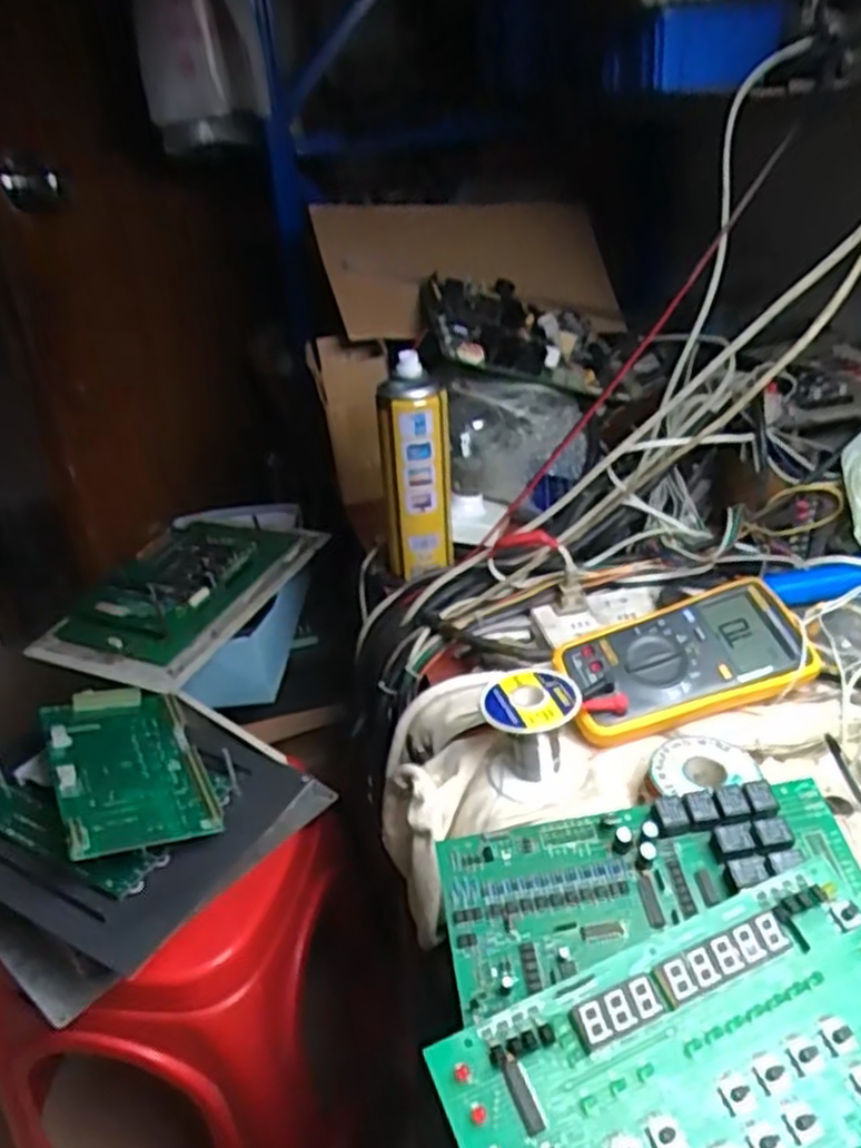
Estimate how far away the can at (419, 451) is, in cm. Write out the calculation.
Edges: (406, 349), (422, 575)
Real span: about 21.5 cm
Span in pixels = sqrt((422 - 406)^2 + (575 - 349)^2) = 227 px
Focal length: about 840 px
Depth = focal length * real span / span in pixels = 840 * 21.5 / 227 = 79.6 cm
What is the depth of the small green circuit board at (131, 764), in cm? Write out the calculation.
Edges: (115, 689), (147, 849)
Real span: about 14.5 cm
Span in pixels = sqrt((147 - 115)^2 + (849 - 689)^2) = 163 px
Depth = focal length * real span / span in pixels = 840 * 14.5 / 163 = 74.7 cm
